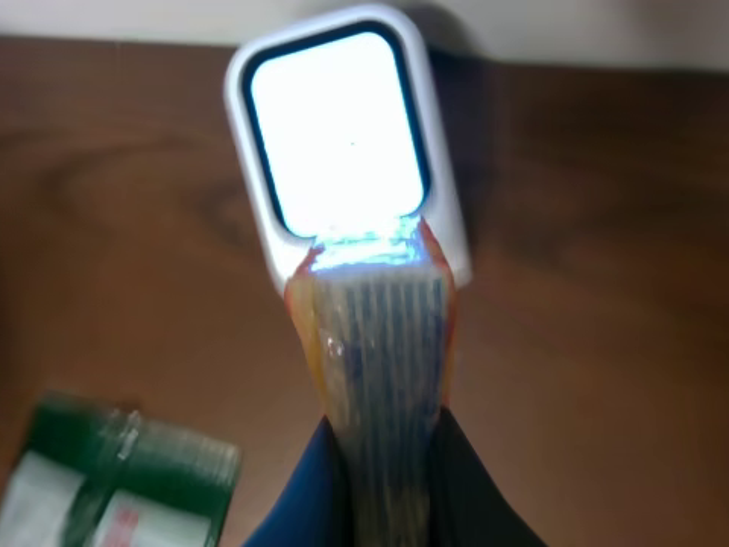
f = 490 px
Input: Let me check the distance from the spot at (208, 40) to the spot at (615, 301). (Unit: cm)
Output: Best guess: 29.1cm.
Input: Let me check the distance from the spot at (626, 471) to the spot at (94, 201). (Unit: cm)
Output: Best guess: 34.8cm.
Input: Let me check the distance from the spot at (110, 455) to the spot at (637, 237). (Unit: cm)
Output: Best guess: 32.0cm.
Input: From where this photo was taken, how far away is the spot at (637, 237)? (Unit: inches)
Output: I'd estimate 10.0in.
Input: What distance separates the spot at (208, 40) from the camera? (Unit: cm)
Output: Around 31.7cm.
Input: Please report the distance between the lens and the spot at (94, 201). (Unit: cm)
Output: Estimated at 32.2cm.
